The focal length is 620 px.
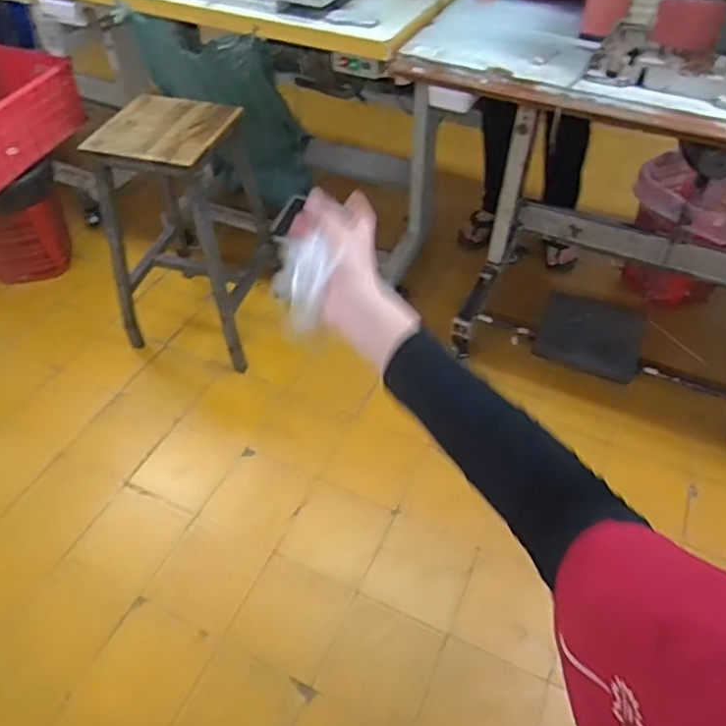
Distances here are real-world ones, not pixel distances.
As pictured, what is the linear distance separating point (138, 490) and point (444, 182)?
1.410 meters

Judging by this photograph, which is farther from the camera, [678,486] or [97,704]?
[678,486]

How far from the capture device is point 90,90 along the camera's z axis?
1.902m

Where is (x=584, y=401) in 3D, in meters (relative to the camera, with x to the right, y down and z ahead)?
(0.552, 0.094, 1.533)

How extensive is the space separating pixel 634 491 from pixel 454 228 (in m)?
1.064

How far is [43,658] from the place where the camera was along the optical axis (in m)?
1.152

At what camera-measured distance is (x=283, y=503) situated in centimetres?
137.0

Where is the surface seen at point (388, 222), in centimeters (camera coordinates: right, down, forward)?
(8.7, -46.9, 203.5)

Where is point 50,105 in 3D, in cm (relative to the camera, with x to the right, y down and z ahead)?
(-83.3, -69.0, 164.2)

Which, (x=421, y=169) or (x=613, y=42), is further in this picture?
(x=421, y=169)

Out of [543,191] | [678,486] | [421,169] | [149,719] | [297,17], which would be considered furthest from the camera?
[543,191]

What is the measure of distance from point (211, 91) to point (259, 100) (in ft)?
0.426

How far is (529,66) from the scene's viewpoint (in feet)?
3.826

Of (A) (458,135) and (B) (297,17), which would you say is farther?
(A) (458,135)

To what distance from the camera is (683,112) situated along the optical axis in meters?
1.131

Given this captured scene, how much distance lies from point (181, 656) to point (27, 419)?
0.718 meters

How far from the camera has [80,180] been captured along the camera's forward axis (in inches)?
81.94

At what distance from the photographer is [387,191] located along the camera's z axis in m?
1.975

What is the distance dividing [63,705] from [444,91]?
53.23 inches

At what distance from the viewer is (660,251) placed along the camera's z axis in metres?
1.590

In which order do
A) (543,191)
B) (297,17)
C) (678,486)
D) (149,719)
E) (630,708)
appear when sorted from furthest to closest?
(543,191) > (678,486) > (297,17) > (149,719) > (630,708)

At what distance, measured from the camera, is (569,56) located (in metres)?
1.209

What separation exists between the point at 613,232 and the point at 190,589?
4.451ft
